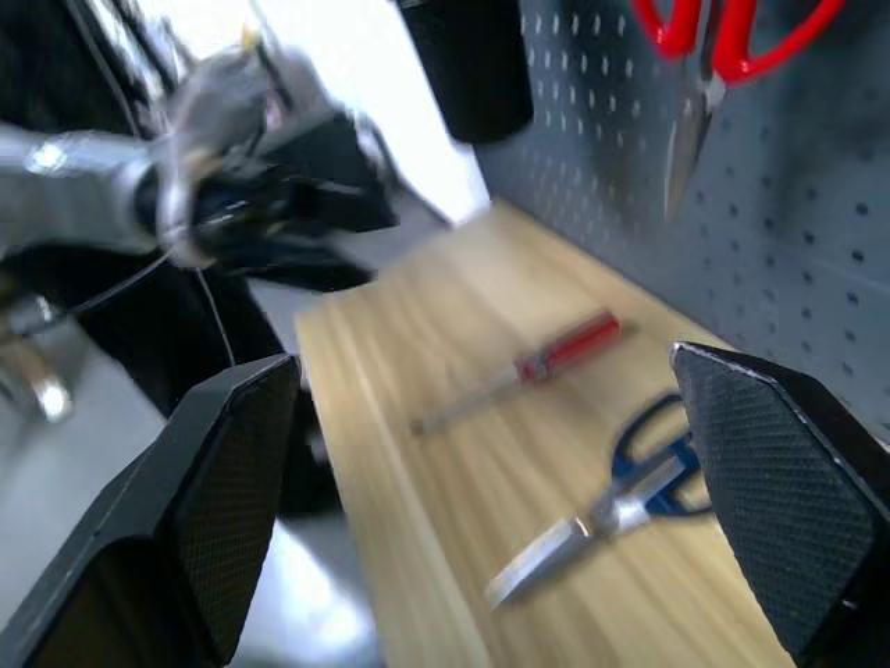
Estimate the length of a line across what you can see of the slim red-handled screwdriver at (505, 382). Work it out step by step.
True span ≈ 17.8 cm
Endpoints: (413, 432), (619, 322)
Apparent span = √((619 − 413)² + (432 − 322)²) = 234 px
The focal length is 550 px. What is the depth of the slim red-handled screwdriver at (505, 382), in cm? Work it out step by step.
Distance from the camera = focal length × true span / apparent span = 550 × 17.8 / 234 = 41.8 cm
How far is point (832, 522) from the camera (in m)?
0.06
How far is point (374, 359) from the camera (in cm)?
51.4
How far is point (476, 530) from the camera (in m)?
0.34
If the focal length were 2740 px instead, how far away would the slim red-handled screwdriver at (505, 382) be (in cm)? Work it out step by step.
Distance from the camera = focal length × true span / apparent span = 2740 × 17.8 / 234 = 208.4 cm
